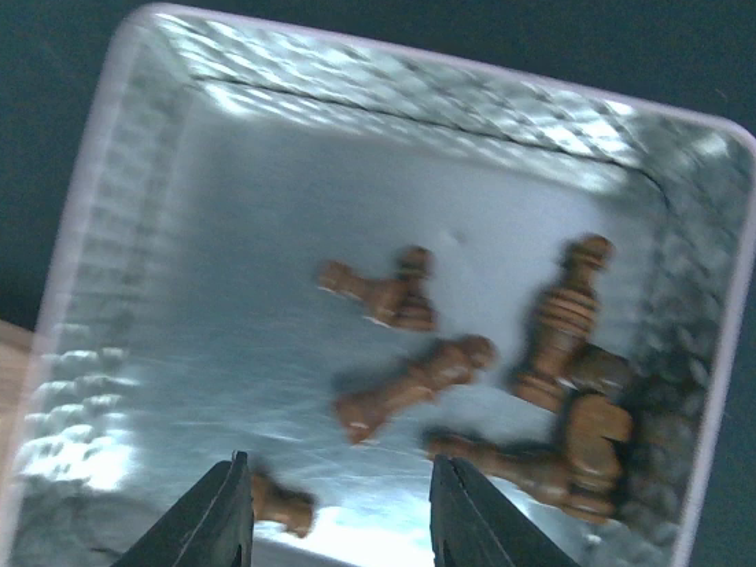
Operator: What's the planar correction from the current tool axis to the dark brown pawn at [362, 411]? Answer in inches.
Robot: 0.3 inches to the right and 1.3 inches down
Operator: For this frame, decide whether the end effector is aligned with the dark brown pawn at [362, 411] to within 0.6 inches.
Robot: no
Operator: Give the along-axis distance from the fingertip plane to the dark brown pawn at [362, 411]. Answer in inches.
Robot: roughly 2.7 inches
